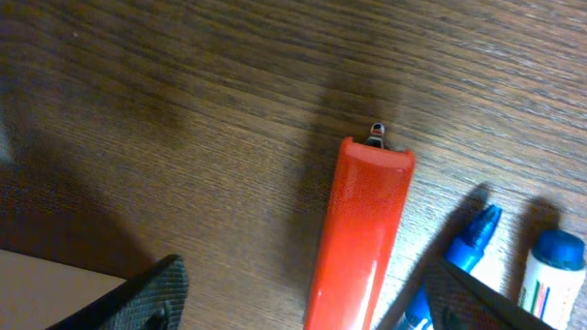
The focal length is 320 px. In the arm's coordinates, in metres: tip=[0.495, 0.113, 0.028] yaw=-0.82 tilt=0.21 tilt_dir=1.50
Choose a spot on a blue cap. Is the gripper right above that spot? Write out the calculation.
Blue cap: pixel (558, 249)
Where the gripper would land: (308, 260)
Gap right in the picture ~ 0.083 m
Gap up in the picture ~ 0.001 m
Picture right, in the arm's axes = (cos(yaw), sin(yaw)) = (cos(-0.82), sin(-0.82)) = (0.682, -0.731)
Picture up, in the arm's axes = (-sin(yaw), cos(yaw)) = (0.731, 0.682)
Move = gap right * picture right + gap up * picture up = 0.083 * (0.682, -0.731) + 0.001 * (0.731, 0.682) = (0.057, -0.060) m
Target = tip + move = (0.495, 0.113) + (0.057, -0.060) = (0.552, 0.053) m
Distance to move = sqrt(0.057**2 + (-0.060)**2) = 0.083 m
Lined up (within 0.02 m)? 0.083 >= 0.02, so no
